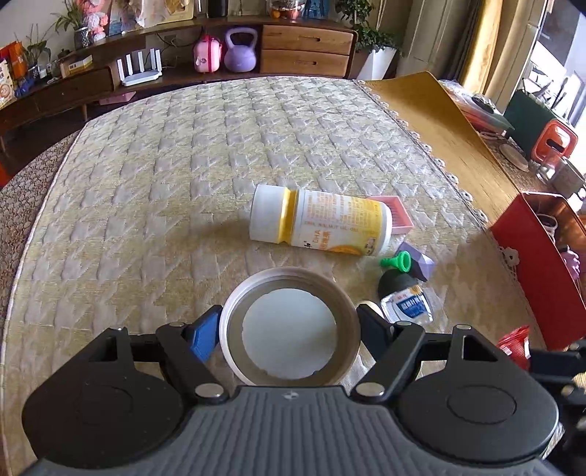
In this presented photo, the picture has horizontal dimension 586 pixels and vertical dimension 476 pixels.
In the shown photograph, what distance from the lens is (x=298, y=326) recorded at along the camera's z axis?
13.6 cm

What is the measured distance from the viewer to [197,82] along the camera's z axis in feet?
4.14

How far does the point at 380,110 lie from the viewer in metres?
0.42

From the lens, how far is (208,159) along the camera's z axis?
0.939ft

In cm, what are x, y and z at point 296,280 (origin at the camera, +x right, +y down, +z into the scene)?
(0.4, 2.0, 15.1)

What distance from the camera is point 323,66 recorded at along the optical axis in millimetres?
1297

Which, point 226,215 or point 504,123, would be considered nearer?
point 226,215

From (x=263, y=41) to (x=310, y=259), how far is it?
1.42m

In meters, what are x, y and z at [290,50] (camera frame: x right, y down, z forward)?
(0.002, -1.033, 1.199)

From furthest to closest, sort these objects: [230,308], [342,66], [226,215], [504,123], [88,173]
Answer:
[342,66], [504,123], [88,173], [226,215], [230,308]

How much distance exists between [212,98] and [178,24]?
4.121ft

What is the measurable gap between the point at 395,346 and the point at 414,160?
1.052 feet

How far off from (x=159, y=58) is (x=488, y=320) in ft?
5.81

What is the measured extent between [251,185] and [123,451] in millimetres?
252

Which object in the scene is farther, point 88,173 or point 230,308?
point 88,173

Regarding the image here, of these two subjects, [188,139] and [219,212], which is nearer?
[219,212]

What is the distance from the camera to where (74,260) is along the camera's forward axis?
0.635ft

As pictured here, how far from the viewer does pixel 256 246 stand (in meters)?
0.22

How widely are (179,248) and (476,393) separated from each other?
21.8 cm

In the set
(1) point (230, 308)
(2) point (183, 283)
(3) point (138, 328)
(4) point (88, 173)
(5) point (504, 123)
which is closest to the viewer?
(1) point (230, 308)

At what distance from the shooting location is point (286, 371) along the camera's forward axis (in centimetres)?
12.5

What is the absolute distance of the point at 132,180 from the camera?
0.850 feet

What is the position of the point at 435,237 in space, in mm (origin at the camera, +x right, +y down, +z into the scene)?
(149, -7, 252)
